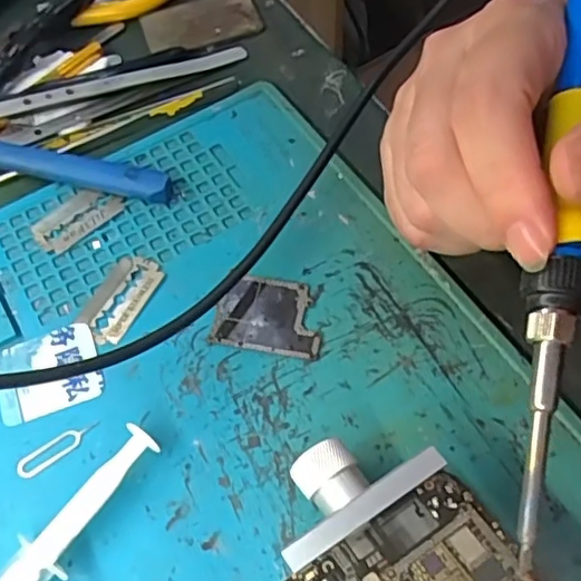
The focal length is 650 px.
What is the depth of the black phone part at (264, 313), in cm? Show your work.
Edges: (213, 321), (321, 340)
Physical size: about 4.3 cm
Apparent size = sqrt((321 - 213)^2 + (340 - 321)^2) = 110 px
Distance = focal length * physical size / apparent size = 650 * 4.3 / 110 = 25.4 cm
